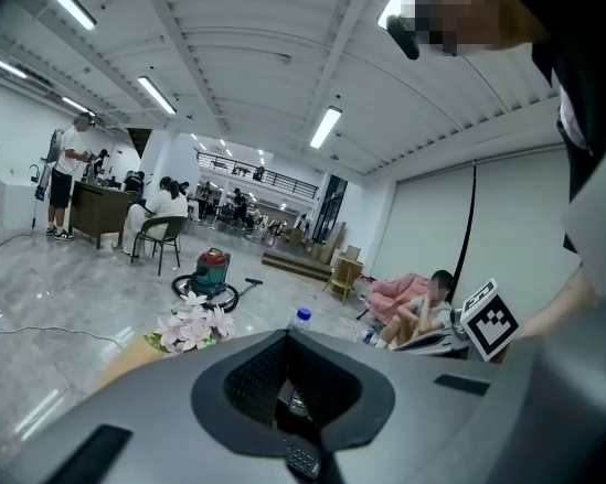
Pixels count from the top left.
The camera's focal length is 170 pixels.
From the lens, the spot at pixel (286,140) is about 11.5ft away.
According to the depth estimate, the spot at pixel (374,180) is 12.4ft from the camera.
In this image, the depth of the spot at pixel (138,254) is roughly 4.9ft.
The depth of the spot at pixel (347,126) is 8.3ft.
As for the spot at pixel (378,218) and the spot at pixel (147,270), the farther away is the spot at pixel (378,218).
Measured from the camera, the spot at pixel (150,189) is 10.5ft away.
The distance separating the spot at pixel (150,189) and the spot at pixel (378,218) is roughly 18.1ft.
